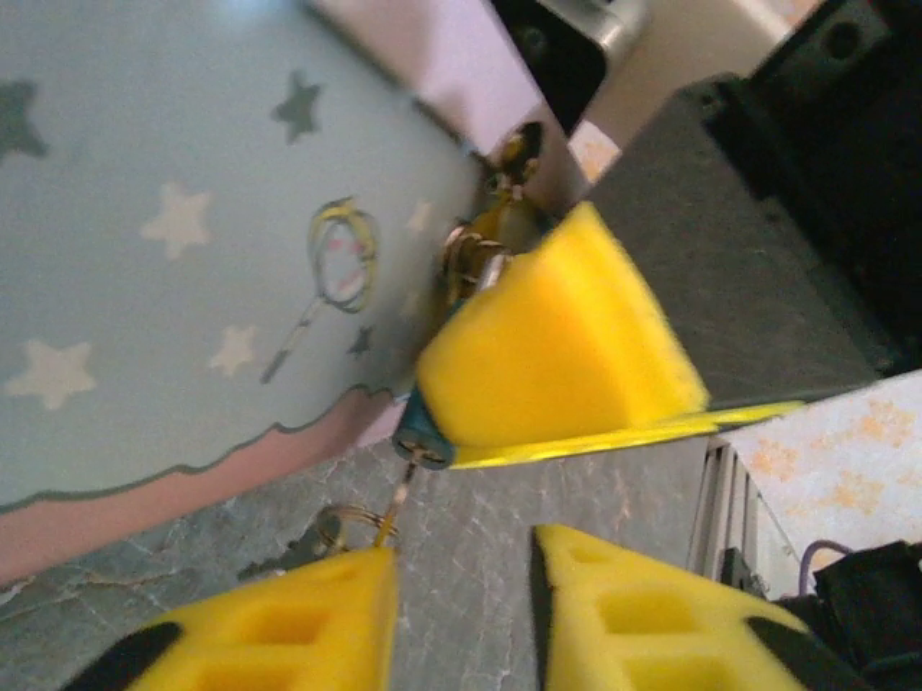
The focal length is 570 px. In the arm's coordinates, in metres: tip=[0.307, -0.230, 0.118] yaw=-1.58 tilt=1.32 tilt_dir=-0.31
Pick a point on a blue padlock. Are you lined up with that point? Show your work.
Blue padlock: at (421, 434)
Where the gripper would land, going straight down: (155, 661)
Gap right in the image ≈ -0.020 m, ignoring height (the point only appears right of the landing spot because of the viewpoint)
Gap up in the image ≈ 0.011 m
Image right, in the arm's axes = (cos(yaw), sin(yaw)) = (cos(-1.58), sin(-1.58)) = (-0.009, -1.000)
Image up, in the arm's axes = (-sin(yaw), cos(yaw)) = (1.000, -0.009)
Move = gap right × image right + gap up × image up = -0.020 × (-0.009, -1.000) + 0.011 × (1.000, -0.009) = (0.011, 0.020) m
Goal = tip + move = (0.307, -0.230) + (0.011, 0.020) = (0.318, -0.210) m
Distance to move = √(0.011² + 0.020²) = 0.023 m
Lined up (within 0.02 m)? 0.023 ≥ 0.02, so no
